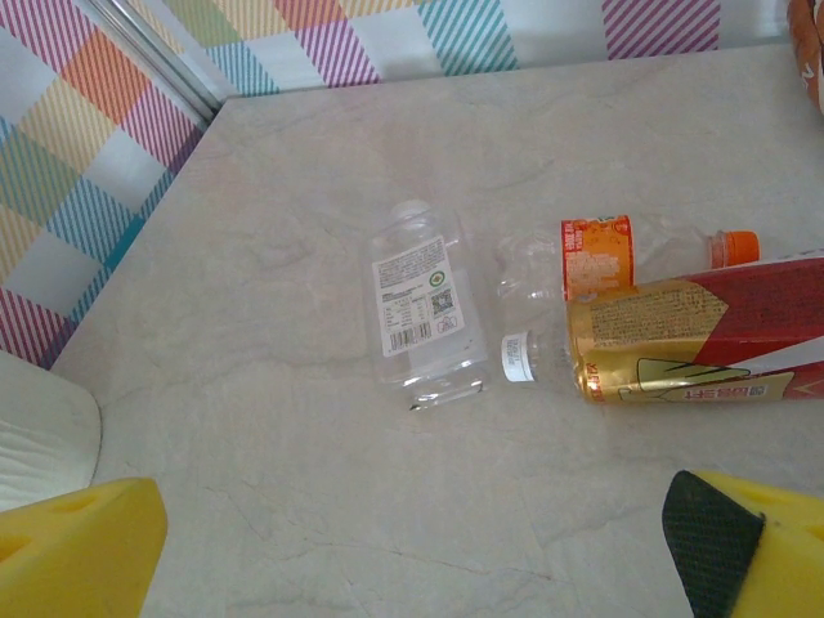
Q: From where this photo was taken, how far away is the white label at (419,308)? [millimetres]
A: About 353 millimetres.
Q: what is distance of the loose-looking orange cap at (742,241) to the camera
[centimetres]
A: About 29.7 centimetres.
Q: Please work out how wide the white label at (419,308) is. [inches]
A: About 2.3 inches.
